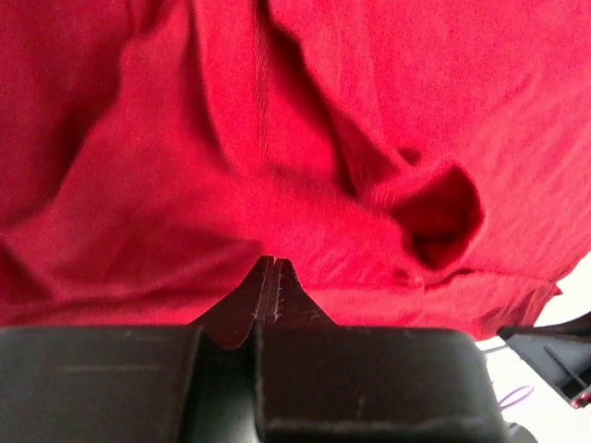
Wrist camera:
**Question:** Checking: how far is the surface at x=278, y=32 from my camera right now? Measure in inches. Just the number.
**Answer:** 4.0

**Question:** Say the depth of the surface at x=132, y=239. Measure in inches. Just the number.
**Answer:** 4.6

**Question:** How far away from the viewer does the surface at x=107, y=92 sit? Measure in inches. Just the number.
**Answer:** 3.5

**Question:** In this picture, how far from the camera is the surface at x=183, y=224? Measure in inches. Just the number.
**Answer:** 4.9

**Question:** Which one is farther, camera-wise: the surface at x=284, y=428 or the surface at x=271, y=18?
**Answer:** surface at x=271, y=18

**Question:** Under 3 in from the camera, the surface at x=54, y=304? Answer yes or no.
**Answer:** no

